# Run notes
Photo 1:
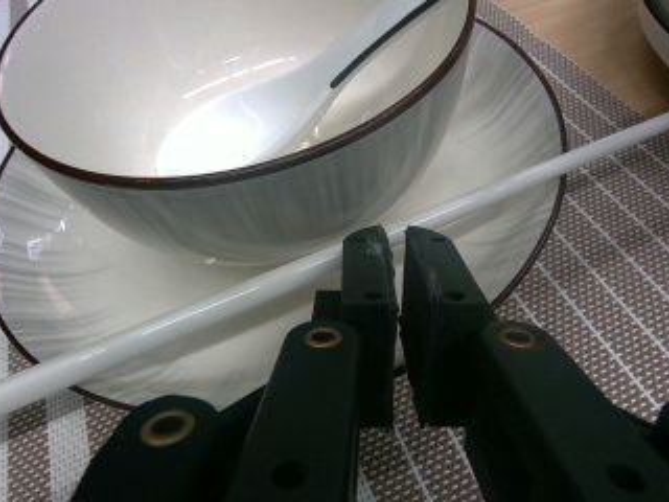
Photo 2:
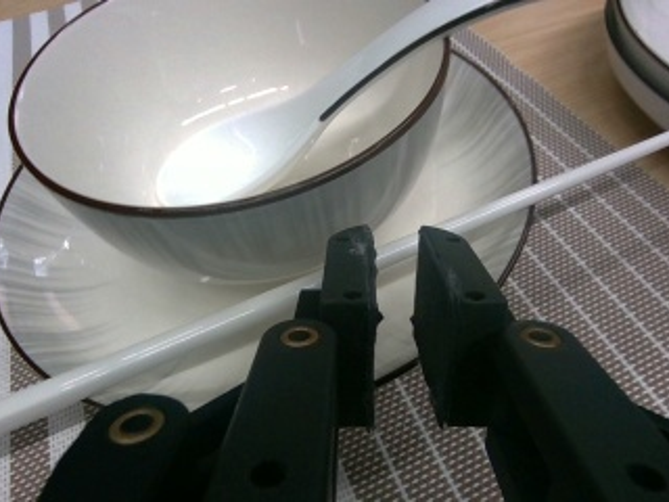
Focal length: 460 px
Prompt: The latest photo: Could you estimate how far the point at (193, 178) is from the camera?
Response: approximately 6.1in

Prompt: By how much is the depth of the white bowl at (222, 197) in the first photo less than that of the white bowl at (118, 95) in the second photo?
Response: 2.5in

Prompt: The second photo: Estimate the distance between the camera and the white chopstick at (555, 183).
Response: approximately 5.4in

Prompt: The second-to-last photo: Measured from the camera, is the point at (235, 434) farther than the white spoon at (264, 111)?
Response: nope

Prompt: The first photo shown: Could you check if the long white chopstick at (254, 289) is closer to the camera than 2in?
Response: nope

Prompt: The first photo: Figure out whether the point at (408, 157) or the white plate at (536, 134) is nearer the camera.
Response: the point at (408, 157)

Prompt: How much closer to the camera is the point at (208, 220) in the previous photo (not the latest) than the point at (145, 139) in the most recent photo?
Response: 2.6in

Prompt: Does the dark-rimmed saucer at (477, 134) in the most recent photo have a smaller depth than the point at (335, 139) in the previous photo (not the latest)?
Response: nope

